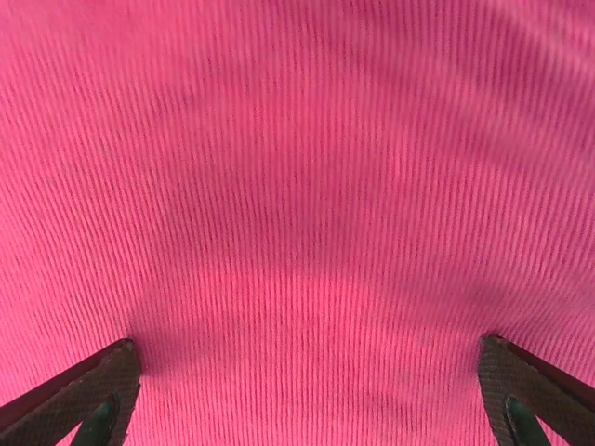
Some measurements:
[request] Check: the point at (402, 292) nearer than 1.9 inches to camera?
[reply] No.
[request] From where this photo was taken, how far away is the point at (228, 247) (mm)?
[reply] About 91 millimeters.
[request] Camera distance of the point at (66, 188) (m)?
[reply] About 0.088 meters.
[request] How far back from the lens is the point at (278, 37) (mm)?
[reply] About 77 millimeters.
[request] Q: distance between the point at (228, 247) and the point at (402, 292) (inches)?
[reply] About 1.8 inches.
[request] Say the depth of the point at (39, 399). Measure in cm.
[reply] About 6.3 centimeters.
